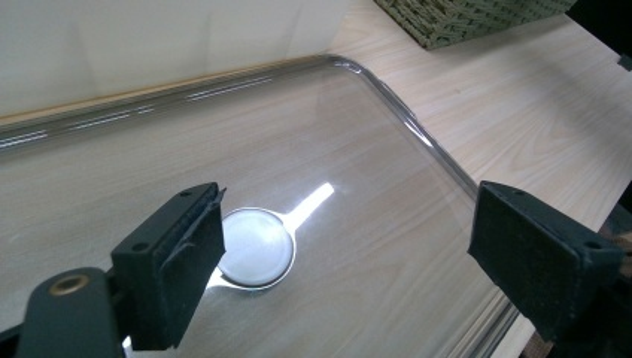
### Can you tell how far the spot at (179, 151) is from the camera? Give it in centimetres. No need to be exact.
17 centimetres

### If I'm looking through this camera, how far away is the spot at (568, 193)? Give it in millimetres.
251 millimetres

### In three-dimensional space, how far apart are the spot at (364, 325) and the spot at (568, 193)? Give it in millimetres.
212 millimetres

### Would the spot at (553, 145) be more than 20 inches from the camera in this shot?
no

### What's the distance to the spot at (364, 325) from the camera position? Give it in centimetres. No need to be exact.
15 centimetres

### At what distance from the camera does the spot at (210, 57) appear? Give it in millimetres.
183 millimetres

